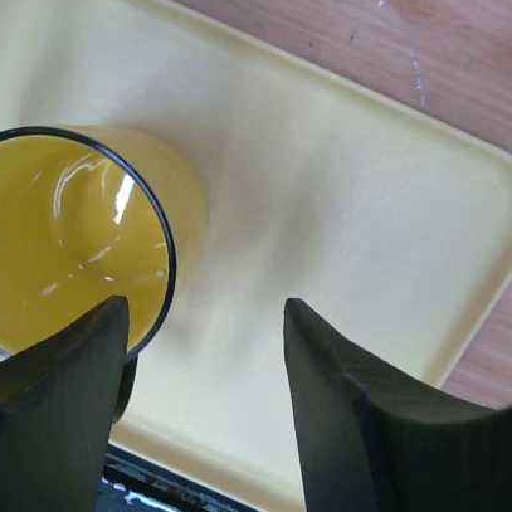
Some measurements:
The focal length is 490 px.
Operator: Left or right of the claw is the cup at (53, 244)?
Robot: Left, I think.
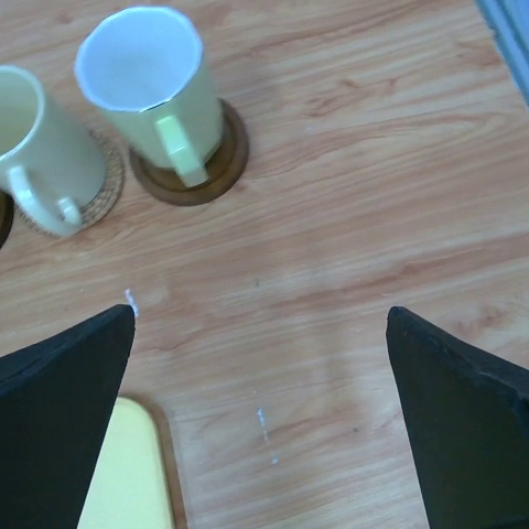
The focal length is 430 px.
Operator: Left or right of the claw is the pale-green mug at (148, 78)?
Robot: Left, I think.
